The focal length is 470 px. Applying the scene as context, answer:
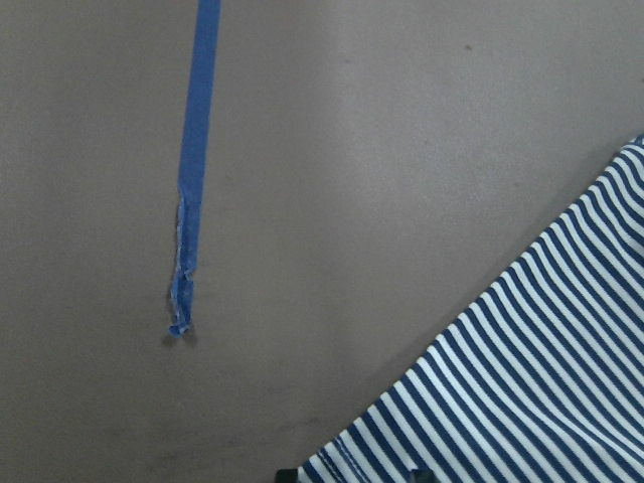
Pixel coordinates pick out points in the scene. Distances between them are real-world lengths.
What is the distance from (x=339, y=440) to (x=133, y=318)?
87 mm

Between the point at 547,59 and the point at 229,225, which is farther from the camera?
the point at 547,59

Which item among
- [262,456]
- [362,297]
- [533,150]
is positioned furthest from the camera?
[533,150]

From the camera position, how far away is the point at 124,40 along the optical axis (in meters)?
0.211

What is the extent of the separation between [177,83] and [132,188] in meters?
0.054

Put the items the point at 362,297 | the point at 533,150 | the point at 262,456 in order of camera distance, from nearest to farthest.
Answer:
the point at 262,456 → the point at 362,297 → the point at 533,150

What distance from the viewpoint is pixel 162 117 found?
0.201 metres

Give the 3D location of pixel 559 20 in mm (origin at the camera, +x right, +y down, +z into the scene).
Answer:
(124, -117, 244)

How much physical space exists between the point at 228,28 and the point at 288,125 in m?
0.058

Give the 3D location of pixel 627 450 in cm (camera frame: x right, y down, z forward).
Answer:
(11.2, 7.6, 17.0)

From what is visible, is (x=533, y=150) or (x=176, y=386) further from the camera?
(x=533, y=150)

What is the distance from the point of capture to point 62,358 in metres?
0.166

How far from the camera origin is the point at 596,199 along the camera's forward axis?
0.685 ft

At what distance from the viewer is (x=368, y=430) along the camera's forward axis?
0.554 feet

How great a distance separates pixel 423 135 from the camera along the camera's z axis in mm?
212

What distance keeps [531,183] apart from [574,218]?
24 mm

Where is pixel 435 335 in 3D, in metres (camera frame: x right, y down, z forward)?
(0.044, 0.036, 0.183)

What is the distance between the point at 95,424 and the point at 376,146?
0.505 ft

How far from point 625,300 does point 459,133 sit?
10.0cm

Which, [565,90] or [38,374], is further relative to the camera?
[565,90]

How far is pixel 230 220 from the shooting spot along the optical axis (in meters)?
0.189

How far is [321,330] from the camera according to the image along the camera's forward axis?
179mm

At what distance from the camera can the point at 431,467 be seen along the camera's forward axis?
165 millimetres
